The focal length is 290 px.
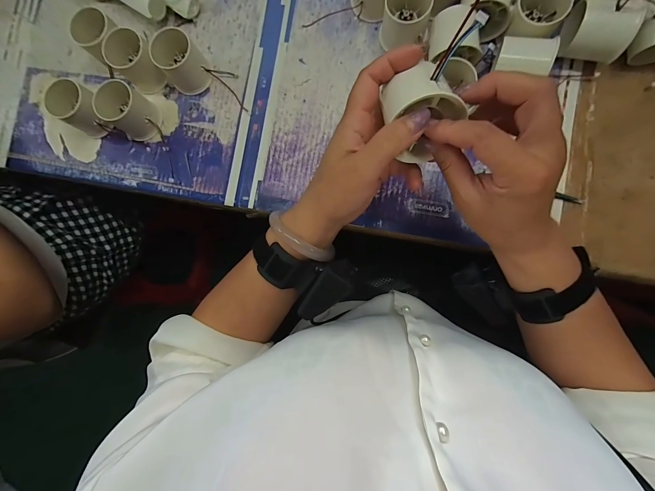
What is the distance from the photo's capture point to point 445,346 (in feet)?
0.758

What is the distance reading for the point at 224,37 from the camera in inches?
15.20

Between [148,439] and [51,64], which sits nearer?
[148,439]

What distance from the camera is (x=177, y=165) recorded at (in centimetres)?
38.3

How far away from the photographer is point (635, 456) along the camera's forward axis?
8.44 inches

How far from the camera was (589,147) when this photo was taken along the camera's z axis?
334 millimetres

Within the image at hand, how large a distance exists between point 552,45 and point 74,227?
74.1 centimetres

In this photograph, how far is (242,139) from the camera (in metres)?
0.376

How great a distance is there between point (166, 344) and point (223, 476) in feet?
0.521

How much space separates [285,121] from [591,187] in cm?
36.6

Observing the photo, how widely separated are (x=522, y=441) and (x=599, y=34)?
400 millimetres

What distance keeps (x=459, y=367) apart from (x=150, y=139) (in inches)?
17.16

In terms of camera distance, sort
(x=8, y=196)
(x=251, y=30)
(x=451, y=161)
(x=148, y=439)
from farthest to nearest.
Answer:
(x=8, y=196)
(x=251, y=30)
(x=451, y=161)
(x=148, y=439)

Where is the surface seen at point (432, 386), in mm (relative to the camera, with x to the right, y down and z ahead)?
(72, 96, 199)

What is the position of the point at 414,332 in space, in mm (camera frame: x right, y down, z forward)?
(74, 74, 248)

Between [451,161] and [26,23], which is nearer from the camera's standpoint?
[451,161]

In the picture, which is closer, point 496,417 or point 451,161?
point 496,417

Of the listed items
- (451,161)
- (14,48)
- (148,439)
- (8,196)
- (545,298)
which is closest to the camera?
(148,439)

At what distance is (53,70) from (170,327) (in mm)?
420

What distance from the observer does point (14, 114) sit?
418 mm

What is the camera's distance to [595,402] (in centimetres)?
25.1

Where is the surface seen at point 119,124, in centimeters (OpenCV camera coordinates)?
(-26.4, -15.4, 37.1)

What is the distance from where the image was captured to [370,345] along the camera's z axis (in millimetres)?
231
